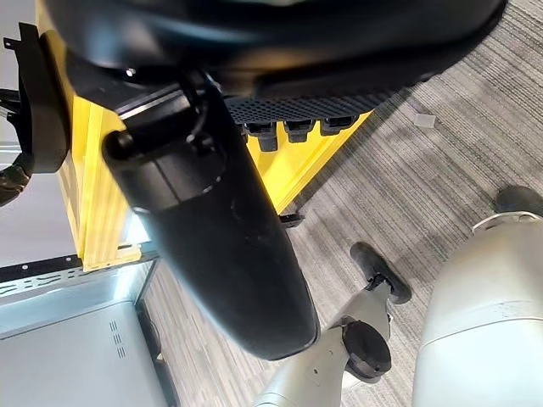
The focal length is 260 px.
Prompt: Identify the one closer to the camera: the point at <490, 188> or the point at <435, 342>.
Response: The point at <435, 342>

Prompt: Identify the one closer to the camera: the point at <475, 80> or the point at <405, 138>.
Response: The point at <475, 80>

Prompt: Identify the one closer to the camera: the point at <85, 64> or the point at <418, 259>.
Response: The point at <85, 64>

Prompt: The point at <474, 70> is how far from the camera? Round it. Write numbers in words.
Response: Twenty-one inches

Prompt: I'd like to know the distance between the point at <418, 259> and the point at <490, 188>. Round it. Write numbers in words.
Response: Eight inches

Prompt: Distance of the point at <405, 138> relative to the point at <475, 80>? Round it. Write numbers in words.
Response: Seven inches

